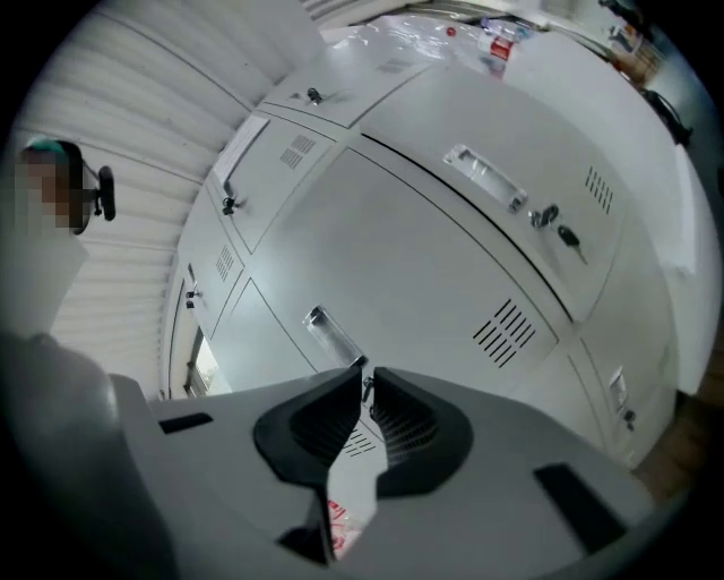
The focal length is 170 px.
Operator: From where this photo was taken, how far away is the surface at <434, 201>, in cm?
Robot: 19.7
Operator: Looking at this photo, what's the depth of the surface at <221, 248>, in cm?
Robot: 33.1
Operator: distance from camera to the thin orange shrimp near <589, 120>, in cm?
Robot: Not in this picture
